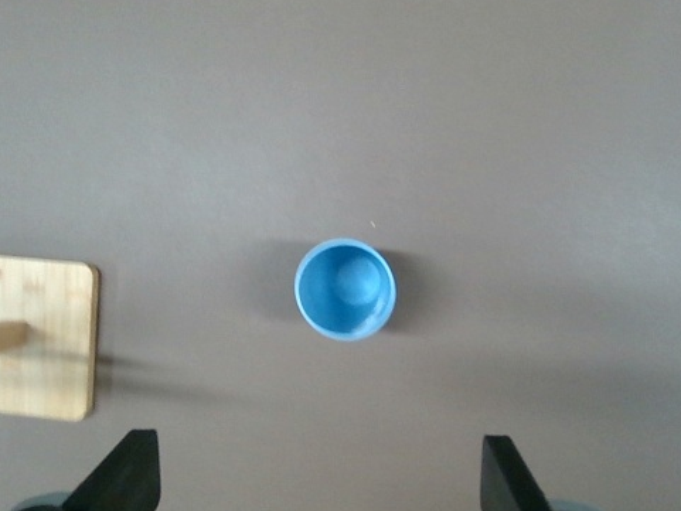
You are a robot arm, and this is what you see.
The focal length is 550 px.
Along the viewing direction, how far away is the point at (384, 459), in inches?
21.2

Along the viewing direction, how far away is the point at (644, 312), in inches?
20.1

Along the viewing direction, how far away is the point at (152, 302), in inches?
22.0

